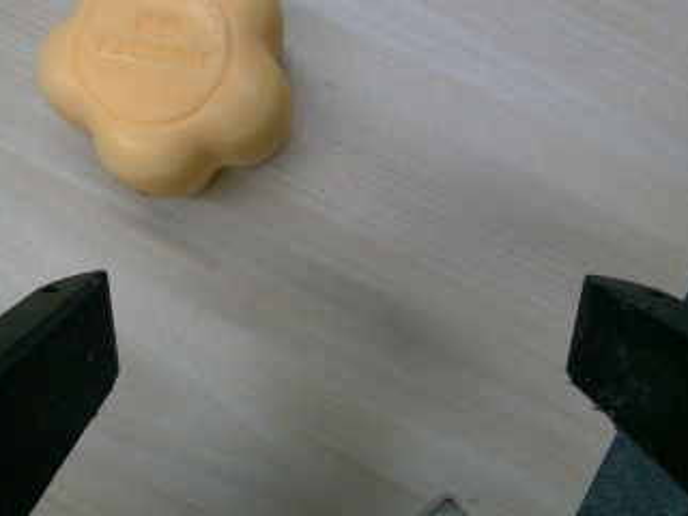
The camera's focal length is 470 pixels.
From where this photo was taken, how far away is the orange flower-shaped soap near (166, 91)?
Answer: 10.5 centimetres
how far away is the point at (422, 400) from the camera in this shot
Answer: 14.2 centimetres
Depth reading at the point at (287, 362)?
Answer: 14.1 centimetres
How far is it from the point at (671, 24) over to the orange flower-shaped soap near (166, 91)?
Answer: 14.6 centimetres
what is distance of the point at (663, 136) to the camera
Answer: 14.6 centimetres
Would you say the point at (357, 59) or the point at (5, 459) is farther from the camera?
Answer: the point at (357, 59)
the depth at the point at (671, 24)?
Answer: 14.6 centimetres
